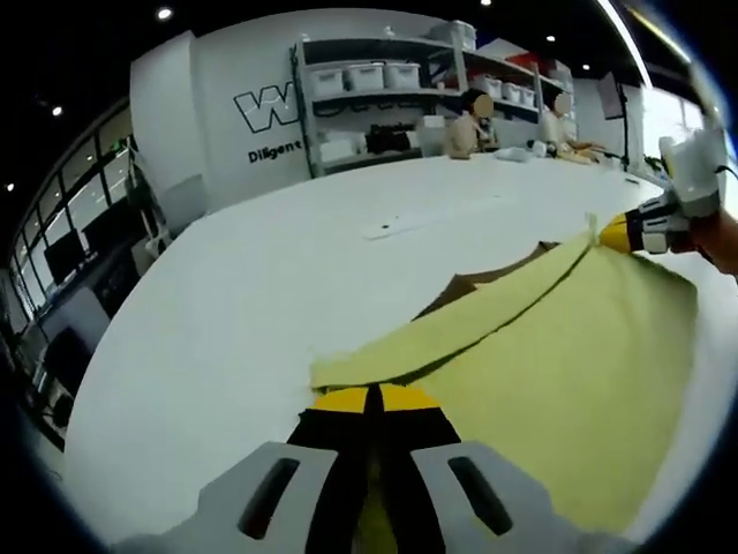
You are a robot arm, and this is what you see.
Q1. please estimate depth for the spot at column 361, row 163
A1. Approx. 207.4 centimeters

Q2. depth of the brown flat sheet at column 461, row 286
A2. Approx. 17.9 centimeters

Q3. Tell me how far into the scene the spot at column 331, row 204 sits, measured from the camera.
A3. Approx. 45.3 centimeters

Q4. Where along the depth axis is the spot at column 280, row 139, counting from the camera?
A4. Approx. 194.3 centimeters

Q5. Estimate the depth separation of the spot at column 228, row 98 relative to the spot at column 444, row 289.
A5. Approx. 133.8 centimeters

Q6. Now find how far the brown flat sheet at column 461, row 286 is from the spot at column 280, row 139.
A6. Approx. 240.2 centimeters

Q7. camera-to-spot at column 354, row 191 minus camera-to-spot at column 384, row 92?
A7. Approx. -102.6 centimeters

